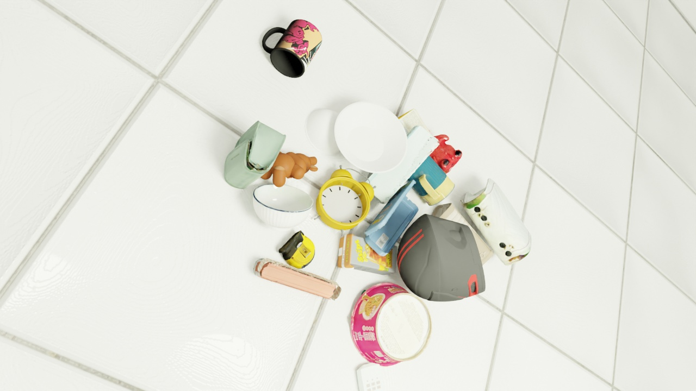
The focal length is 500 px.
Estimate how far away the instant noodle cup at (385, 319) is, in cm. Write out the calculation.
Edge pixels: (389, 282), (389, 365)
Physical size ≈ 17.6 cm
Apparent size = 365 − 282 = 83 px
Distance = focal length × physical size / apparent size = 500 × 17.6 / 83 = 106.0 cm
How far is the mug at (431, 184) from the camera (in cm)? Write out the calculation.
Edge pixels: (417, 168), (443, 199)
Physical size ≈ 9.8 cm
Apparent size = √((443 − 417)² + (199 − 168)²) = 40 px
Distance = focal length × physical size / apparent size = 500 × 9.8 / 40 = 122.5 cm
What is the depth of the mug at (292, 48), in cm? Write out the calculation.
Edge pixels: (308, 21), (278, 71)
Physical size ≈ 12.8 cm
Apparent size = √((308 − 278)² + (71 − 21)²) = 58 px
Distance = focal length × physical size / apparent size = 500 × 12.8 / 58 = 110.3 cm
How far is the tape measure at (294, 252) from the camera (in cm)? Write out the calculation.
Edge pixels: (310, 239), (287, 263)
Physical size ≈ 6.7 cm
Apparent size = √((310 − 287)² + (263 − 239)²) = 33 px
Distance = focal length × physical size / apparent size = 500 × 6.7 / 33 = 101.5 cm
